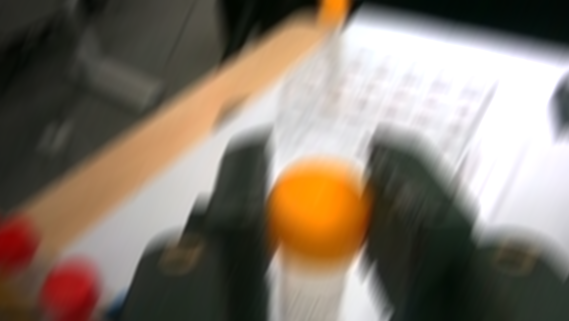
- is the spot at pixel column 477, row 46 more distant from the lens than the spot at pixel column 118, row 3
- No.
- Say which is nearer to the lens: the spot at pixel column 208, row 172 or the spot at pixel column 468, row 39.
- The spot at pixel column 208, row 172.
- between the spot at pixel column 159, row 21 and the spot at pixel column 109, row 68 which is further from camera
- The spot at pixel column 159, row 21.
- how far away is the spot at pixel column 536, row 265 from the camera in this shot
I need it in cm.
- 6.8 cm.
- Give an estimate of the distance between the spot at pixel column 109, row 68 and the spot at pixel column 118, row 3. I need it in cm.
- 73.6 cm.
